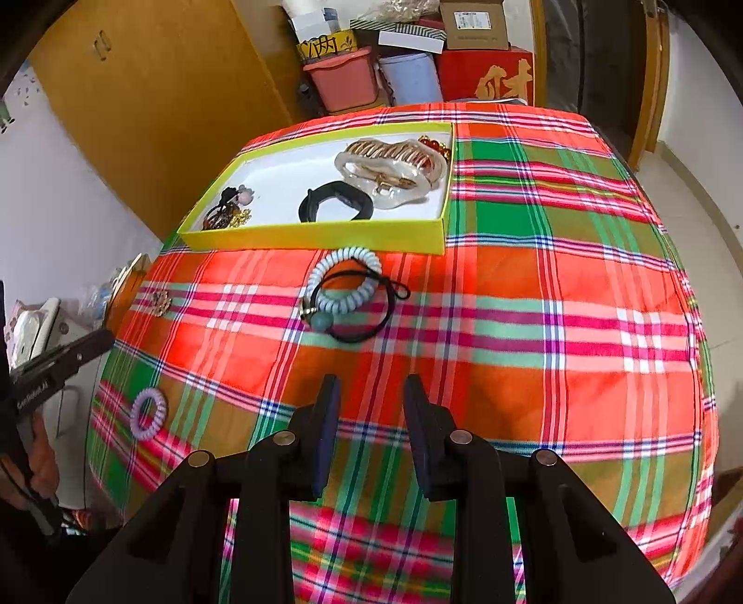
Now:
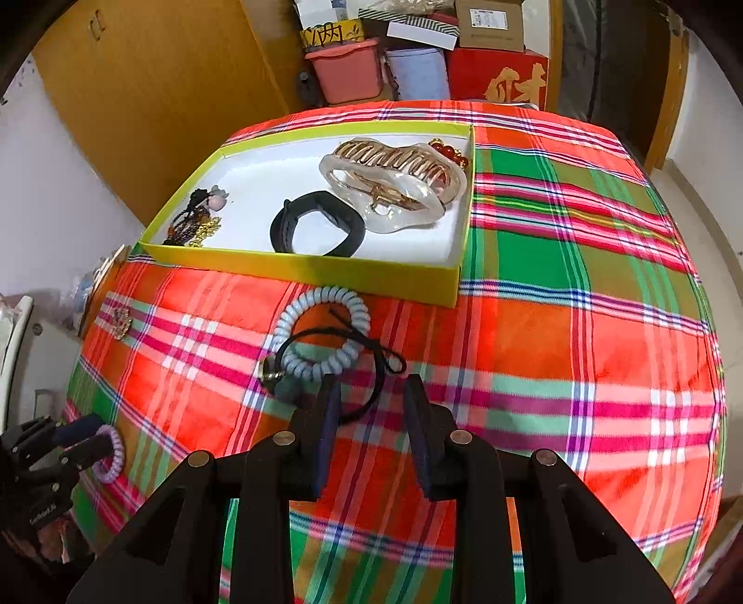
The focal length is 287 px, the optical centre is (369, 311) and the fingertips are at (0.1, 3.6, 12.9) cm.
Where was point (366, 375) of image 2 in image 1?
[380, 305]
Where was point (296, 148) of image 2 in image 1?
[309, 151]
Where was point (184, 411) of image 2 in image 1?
[229, 357]
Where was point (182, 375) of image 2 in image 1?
[226, 330]
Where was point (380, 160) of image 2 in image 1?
[381, 154]
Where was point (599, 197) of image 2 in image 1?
[565, 170]
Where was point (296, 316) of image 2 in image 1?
[324, 270]
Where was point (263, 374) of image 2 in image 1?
[301, 311]
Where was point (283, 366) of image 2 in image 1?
[316, 304]
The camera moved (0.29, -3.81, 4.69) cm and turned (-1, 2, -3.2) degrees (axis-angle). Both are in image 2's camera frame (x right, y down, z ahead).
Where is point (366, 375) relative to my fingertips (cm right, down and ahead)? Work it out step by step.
In image 1: (380, 305)
Lens distortion: small
Corrected for the turn = (380, 305) rotated by (1, -2, 3.2) degrees = (370, 300)
Parallax in y = 300 - 375 = -75 px
Pixels from centre = 300 - 311 = -11 px
Depth = (focal length * move down - pixels from centre * move ahead) / parallax = (287 * (-3.81) - (-11) * 4.69) / (-75) = (-1093.47 - (-51.59)) / (-75) = -1041.88 / (-75) = 13.9 cm
Right of the camera = (x - centre x) * depth / focal length = (366 - 369) * 13.9 / 287 = -0.1 cm
Down from the camera = (y - centre y) * depth / focal length = (375 - 311) * 13.9 / 287 = 3.1 cm
Offset = (right, down, depth) - fingertips = (-0.1, 3.1, 13.9) - (0.1, 3.6, 12.9) = (-0.2, -0.5, 1.0) cm
Would closing now pinch that exact spot? maybe
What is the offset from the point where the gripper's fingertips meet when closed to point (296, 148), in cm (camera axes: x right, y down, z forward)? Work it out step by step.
In image 1: (309, 151)
Lens distortion: too large to triangulate
Depth: about 24.8 cm
Right of the camera: about -7.4 cm
Down from the camera: about -16.4 cm
Offset = (right, down, depth) - fingertips = (-7.4, -16.4, 24.8) - (0.1, 3.6, 12.9) = (-7.5, -20.0, 11.9) cm
Would closing now pinch that exact spot? no
